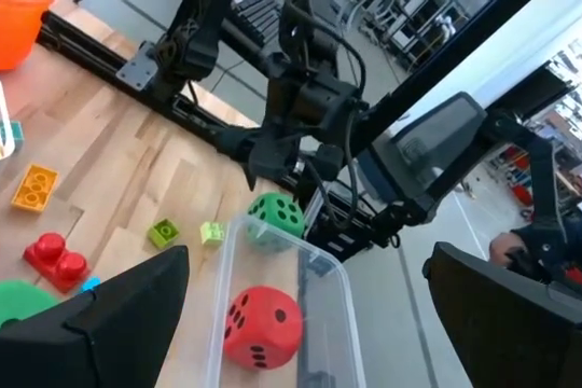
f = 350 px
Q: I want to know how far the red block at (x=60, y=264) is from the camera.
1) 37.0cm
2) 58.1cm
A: 1
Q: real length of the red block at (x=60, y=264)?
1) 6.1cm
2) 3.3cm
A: 1
